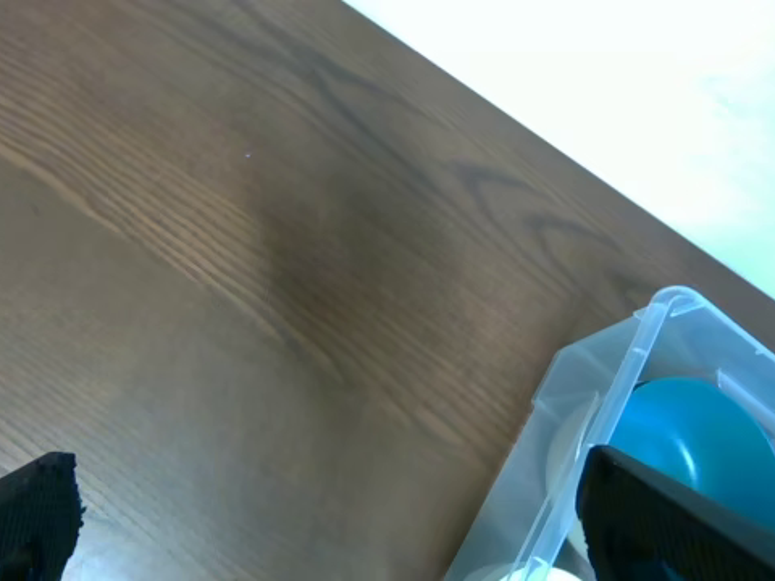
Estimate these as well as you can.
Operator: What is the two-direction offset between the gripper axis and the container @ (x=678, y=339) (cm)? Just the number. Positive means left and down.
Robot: [-28.3, 14.1]
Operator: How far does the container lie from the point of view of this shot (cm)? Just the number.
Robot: 40.7
